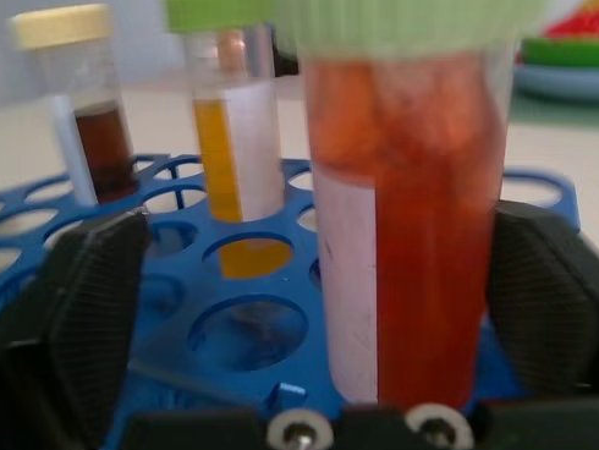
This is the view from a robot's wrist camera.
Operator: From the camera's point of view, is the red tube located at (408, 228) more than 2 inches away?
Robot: Yes
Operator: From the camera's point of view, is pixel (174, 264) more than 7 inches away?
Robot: No
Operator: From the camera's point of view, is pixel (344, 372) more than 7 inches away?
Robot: No
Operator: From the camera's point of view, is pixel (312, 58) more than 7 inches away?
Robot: No
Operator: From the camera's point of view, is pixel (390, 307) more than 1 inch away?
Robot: Yes
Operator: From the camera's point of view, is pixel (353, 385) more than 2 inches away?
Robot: Yes
